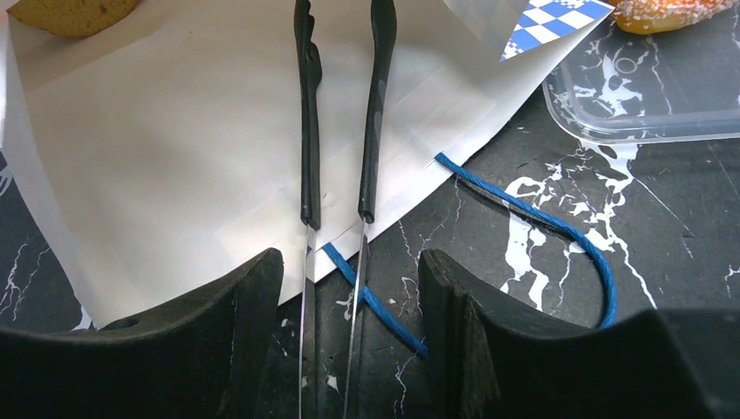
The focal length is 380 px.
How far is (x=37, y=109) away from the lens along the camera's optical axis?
23.8cm

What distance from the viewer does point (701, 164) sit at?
178 millimetres

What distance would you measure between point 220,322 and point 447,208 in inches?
4.98

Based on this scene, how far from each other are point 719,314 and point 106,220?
0.803ft

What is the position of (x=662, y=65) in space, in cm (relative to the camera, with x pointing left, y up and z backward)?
(-15.7, 8.0, -20.1)

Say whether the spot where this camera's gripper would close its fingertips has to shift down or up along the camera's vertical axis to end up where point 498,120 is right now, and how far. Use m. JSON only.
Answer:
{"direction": "up", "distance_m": 0.066}

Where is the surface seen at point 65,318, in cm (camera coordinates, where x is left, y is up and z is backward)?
(15.4, -5.3, -18.8)

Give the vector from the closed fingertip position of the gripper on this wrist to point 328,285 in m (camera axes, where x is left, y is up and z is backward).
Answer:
(0.011, -0.017, -0.029)

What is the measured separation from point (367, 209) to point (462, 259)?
0.163 feet

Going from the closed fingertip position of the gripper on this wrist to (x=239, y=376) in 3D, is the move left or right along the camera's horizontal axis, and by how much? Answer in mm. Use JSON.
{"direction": "left", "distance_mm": 25}

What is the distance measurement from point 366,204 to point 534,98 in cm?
10.9

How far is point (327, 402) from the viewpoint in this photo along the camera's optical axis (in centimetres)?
15.9

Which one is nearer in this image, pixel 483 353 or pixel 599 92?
pixel 483 353

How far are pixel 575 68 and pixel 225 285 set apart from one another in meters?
0.209

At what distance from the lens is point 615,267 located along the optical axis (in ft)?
0.543

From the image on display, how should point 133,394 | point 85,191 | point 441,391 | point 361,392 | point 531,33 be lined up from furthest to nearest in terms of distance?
point 85,191 → point 531,33 → point 361,392 → point 441,391 → point 133,394

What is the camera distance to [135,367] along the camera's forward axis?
0.053 metres

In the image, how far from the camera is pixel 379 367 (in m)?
0.162

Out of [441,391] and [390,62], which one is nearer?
[441,391]

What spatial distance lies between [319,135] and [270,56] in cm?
6.6

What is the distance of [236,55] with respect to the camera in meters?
0.233

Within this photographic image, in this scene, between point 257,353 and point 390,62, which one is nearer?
point 257,353

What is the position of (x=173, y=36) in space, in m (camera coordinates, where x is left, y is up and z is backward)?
(0.130, 0.117, -0.246)

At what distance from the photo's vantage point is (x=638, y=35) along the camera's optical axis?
0.686 feet

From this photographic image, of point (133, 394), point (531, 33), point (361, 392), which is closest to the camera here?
point (133, 394)

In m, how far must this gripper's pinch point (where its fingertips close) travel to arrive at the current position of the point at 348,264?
0.032

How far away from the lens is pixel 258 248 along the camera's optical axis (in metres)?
0.189
